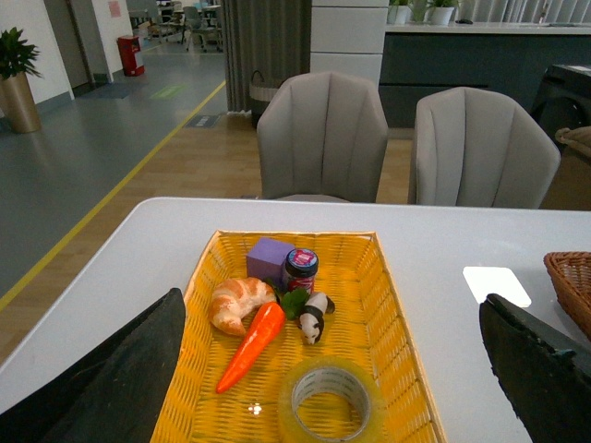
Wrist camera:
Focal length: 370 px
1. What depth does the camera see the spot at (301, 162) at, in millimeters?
around 1341 millimeters
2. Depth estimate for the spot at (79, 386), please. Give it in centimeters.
around 6.5 centimeters
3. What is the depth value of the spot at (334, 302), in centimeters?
around 56.4 centimeters
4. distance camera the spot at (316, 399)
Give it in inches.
around 17.1 inches
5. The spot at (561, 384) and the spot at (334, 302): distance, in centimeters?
around 49.8 centimeters
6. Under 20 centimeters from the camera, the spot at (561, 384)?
yes
